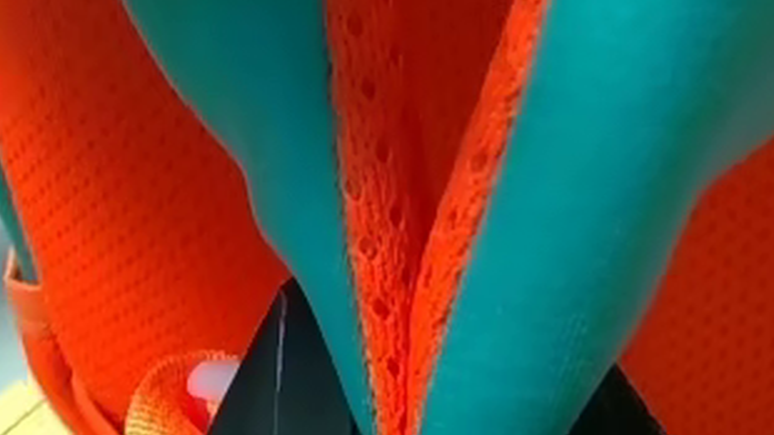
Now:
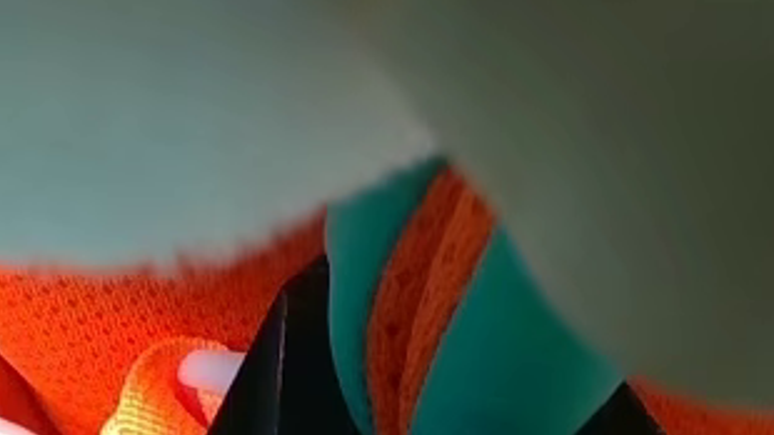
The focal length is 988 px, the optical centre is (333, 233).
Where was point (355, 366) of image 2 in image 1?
on the gripper
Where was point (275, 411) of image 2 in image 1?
on the gripper
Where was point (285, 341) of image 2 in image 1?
on the gripper
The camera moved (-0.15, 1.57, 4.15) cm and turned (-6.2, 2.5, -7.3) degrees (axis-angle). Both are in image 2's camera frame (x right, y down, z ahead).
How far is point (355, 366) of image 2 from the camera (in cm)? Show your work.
Match in image 1: it moves with the camera, so can't triangulate
Depth: about 8.7 cm
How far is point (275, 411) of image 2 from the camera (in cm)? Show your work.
Match in image 1: it moves with the camera, so can't triangulate
Depth: about 9.0 cm
